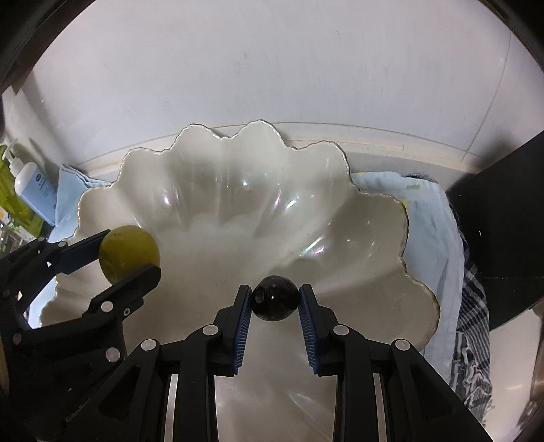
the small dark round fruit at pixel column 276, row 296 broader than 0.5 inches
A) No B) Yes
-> B
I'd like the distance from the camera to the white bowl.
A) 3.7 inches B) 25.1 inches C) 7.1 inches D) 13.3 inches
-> C
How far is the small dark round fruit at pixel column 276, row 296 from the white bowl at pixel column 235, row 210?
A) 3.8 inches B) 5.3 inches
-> A
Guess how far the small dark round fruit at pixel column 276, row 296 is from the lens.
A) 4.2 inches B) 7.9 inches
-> A
